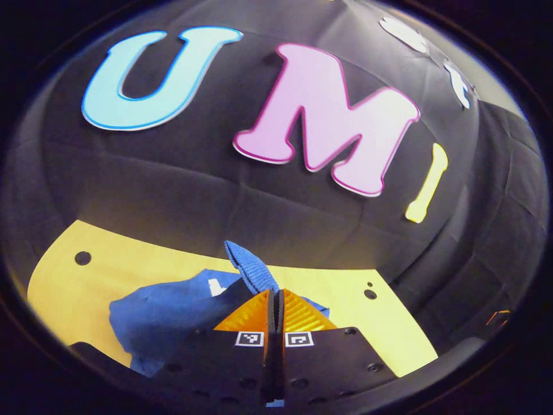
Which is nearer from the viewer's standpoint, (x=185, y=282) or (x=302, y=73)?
(x=302, y=73)

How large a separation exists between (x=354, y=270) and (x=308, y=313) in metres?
0.597

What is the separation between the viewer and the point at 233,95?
27.2cm

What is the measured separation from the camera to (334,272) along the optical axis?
56.5cm

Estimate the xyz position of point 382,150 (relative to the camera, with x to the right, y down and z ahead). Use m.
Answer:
(0.242, -0.150, 0.354)

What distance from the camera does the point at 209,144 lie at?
1.032 feet

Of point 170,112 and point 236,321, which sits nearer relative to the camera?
point 236,321

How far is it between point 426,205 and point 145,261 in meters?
0.881

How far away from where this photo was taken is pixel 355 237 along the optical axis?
18.94 inches

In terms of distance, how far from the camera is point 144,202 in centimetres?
35.5

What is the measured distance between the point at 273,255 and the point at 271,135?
35.0 cm

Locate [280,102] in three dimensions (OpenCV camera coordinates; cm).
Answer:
(0.7, -21.4, 28.2)

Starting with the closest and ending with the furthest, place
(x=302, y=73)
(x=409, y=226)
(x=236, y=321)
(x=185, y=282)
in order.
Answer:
(x=236, y=321)
(x=302, y=73)
(x=185, y=282)
(x=409, y=226)

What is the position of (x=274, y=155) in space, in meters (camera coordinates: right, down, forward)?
(-0.004, -0.110, 0.333)

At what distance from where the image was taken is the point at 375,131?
0.332 meters

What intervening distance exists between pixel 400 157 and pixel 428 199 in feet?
0.834

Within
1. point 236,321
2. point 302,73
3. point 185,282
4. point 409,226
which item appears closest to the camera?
point 236,321

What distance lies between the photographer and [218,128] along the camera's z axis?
30.2 centimetres

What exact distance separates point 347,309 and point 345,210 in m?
0.316

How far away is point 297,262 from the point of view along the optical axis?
51.9 cm

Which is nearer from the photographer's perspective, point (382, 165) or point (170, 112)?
point (170, 112)

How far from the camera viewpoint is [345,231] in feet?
1.534

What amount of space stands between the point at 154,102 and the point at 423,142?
0.640m
